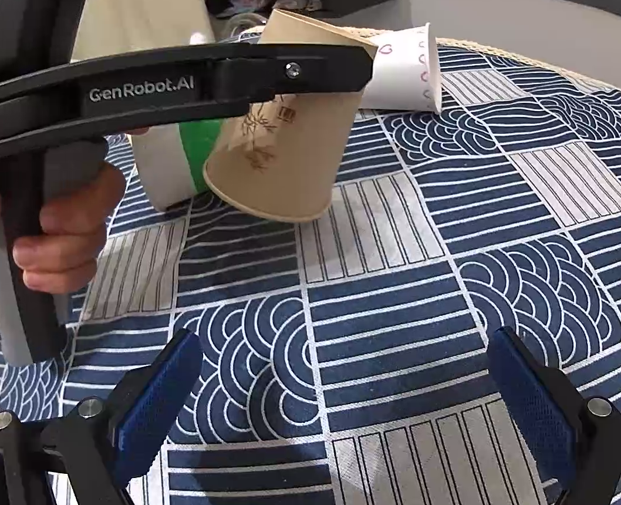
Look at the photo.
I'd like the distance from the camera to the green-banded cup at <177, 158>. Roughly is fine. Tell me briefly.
Estimated at 20cm.

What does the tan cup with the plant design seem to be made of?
It seems to be made of paper.

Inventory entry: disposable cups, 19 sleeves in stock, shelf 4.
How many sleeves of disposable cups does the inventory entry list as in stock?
19 sleeves

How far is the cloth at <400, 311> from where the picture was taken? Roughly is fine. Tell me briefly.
Estimated at 16cm.

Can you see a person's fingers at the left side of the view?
Yes, on the left.

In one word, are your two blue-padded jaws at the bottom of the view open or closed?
Open

